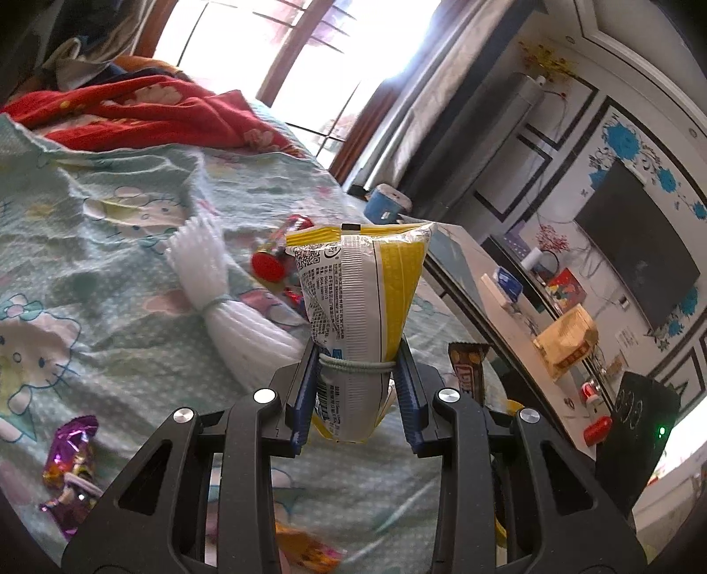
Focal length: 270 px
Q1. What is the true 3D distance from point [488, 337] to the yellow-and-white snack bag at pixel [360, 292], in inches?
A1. 32.3 inches

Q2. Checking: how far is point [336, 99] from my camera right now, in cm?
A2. 155.2 centimetres

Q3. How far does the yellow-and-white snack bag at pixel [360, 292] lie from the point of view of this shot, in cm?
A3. 10.4 centimetres

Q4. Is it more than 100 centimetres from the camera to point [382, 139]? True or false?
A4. true

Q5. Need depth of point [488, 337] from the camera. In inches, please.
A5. 30.8 inches

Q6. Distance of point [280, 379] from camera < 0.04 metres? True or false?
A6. false

